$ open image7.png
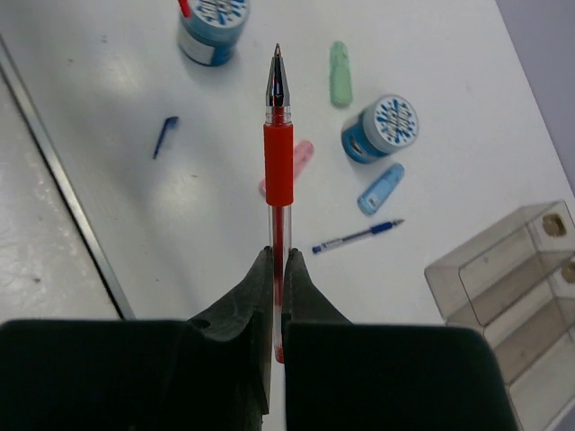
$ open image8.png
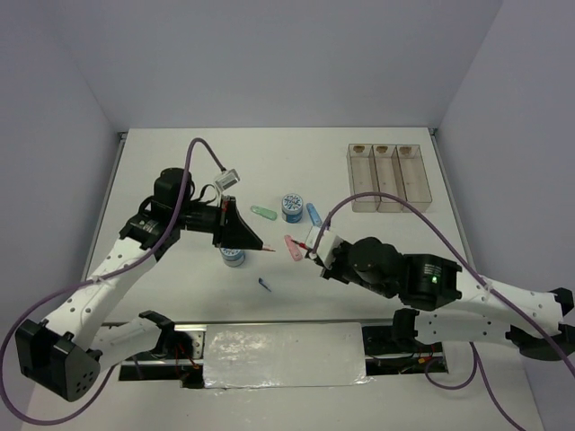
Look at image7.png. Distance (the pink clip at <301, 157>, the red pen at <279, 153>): 0.29 metres.
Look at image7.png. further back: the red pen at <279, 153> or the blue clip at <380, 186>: The blue clip.
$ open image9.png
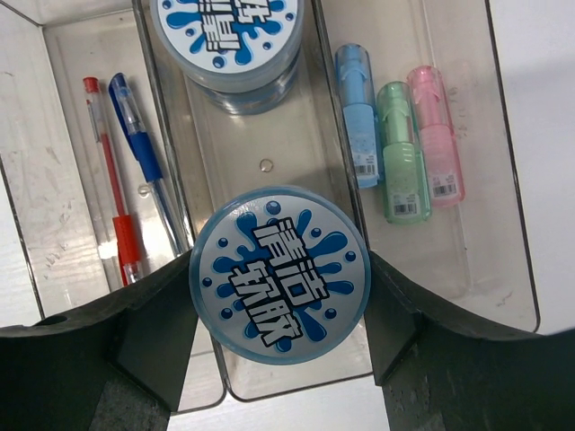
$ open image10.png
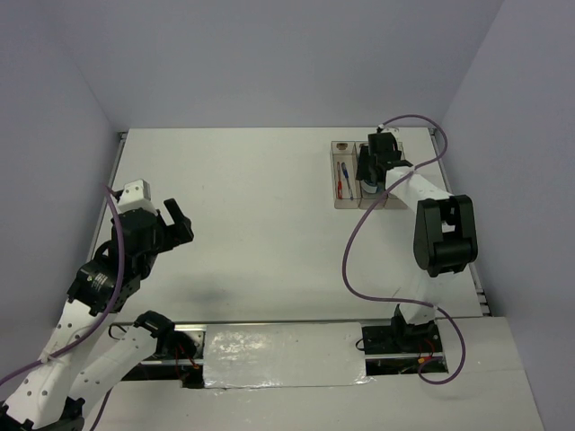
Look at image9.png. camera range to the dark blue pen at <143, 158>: 0.22 metres.
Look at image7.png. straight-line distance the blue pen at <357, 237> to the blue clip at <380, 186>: 0.07 metres.
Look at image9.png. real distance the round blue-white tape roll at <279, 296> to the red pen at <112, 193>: 0.16 metres.
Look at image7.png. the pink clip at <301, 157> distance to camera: 0.41 metres.
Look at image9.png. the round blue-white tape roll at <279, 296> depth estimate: 0.12 metres.
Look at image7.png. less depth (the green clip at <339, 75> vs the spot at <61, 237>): The spot at <61, 237>.
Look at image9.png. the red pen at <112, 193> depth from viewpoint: 0.22 metres.
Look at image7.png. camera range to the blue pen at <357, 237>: 0.44 metres.
